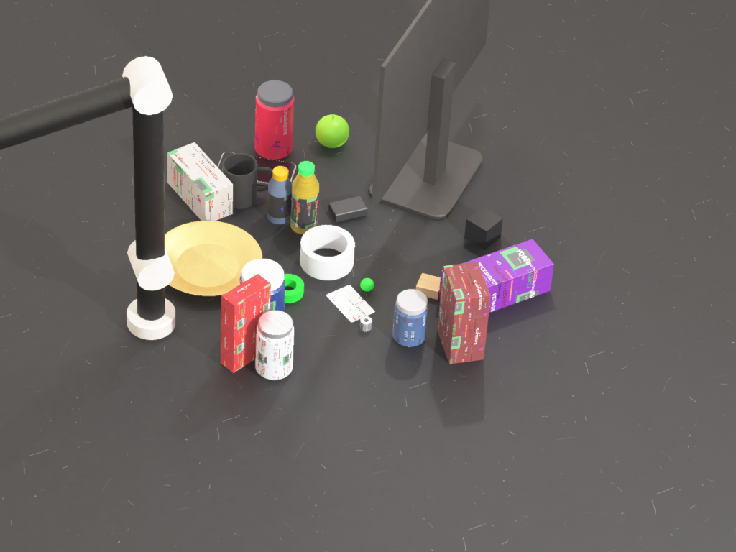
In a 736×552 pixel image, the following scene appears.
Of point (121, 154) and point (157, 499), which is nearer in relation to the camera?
point (157, 499)

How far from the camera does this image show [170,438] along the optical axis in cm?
469.0

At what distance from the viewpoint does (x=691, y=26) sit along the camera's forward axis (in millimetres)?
5624

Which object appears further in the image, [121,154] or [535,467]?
[121,154]

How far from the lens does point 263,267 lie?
483.3 centimetres

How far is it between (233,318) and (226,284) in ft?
0.855

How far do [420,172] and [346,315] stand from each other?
427 mm

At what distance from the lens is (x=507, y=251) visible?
4.980m

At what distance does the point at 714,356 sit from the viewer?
4907 millimetres

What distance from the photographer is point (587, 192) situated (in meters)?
5.220

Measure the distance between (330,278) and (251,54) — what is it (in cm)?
68.8

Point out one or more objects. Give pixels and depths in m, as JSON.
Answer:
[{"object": "gear", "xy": [365, 323], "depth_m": 4.895}]

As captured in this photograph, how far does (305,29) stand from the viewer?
5551 mm

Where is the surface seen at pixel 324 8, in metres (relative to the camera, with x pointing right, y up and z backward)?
(-0.092, 0.566, -5.604)

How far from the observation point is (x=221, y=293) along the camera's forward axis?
4.928m

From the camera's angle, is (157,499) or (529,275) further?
(529,275)

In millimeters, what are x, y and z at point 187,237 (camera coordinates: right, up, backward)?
(-344, 74, -5052)

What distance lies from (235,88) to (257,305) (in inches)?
30.92
